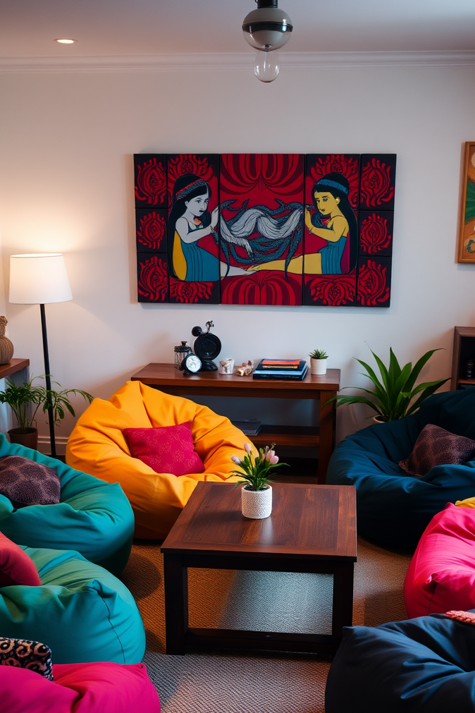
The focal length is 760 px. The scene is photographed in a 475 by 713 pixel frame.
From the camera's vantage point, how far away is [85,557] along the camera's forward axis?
10.3 feet

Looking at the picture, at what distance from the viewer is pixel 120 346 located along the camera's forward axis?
5239 millimetres

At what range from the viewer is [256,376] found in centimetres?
475

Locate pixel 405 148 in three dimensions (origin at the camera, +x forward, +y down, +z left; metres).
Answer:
(4.80, -1.29, -1.05)

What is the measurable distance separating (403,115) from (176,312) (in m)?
1.91

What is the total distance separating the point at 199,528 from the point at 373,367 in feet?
7.89

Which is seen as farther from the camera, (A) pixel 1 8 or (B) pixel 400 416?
(B) pixel 400 416

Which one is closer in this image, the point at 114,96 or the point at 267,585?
the point at 267,585

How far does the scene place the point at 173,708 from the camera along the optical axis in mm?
2517

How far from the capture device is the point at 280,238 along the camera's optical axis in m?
4.96

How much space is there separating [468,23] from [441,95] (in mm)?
829

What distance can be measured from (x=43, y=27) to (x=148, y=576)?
2.85 metres

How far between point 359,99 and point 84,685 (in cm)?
396

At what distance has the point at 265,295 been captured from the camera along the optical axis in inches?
198

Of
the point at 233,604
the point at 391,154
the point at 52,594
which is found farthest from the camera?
the point at 391,154

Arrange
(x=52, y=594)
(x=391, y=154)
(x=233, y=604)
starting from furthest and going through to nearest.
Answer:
(x=391, y=154), (x=233, y=604), (x=52, y=594)

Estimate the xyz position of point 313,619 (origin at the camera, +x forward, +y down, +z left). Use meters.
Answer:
(3.11, 1.11, -0.32)

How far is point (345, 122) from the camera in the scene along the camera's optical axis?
4827mm

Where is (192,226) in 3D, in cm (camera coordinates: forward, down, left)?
(504, -85, 30)

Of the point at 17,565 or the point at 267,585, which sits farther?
the point at 267,585

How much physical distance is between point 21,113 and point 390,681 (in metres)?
4.37

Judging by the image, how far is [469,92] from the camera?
4.68m

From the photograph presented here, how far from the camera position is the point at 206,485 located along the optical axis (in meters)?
3.52
